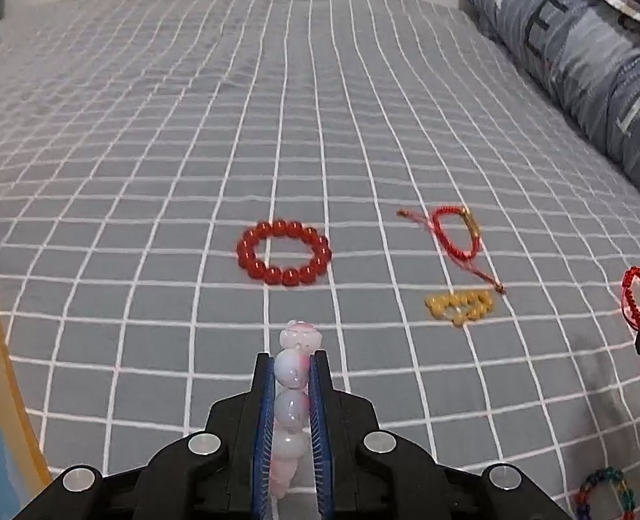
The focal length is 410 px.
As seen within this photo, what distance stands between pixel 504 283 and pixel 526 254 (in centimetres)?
5.8

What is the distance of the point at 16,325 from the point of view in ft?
0.784

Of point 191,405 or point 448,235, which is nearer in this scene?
point 191,405

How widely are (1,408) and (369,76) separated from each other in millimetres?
698

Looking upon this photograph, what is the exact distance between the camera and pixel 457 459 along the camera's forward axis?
0.222 m

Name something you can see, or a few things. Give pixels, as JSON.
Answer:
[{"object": "red bead bracelet", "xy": [284, 253]}, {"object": "pink-and-white bead bracelet", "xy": [291, 406]}, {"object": "yellow bead bracelet", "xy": [457, 305]}]

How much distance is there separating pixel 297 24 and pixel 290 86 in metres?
0.335

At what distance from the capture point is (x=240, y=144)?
44.6 centimetres

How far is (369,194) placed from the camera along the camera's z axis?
0.398 m

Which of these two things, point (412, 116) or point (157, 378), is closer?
point (157, 378)

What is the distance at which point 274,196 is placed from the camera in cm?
38.1

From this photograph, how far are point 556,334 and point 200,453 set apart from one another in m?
0.321

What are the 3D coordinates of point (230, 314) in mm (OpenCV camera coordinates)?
(-62, 38, 274)

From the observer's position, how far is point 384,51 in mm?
756

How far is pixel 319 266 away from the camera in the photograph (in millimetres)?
313

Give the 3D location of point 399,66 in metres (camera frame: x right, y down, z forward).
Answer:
(0.159, -0.374, 0.714)

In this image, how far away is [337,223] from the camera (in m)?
0.361

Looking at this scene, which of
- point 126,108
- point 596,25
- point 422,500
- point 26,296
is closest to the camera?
point 422,500
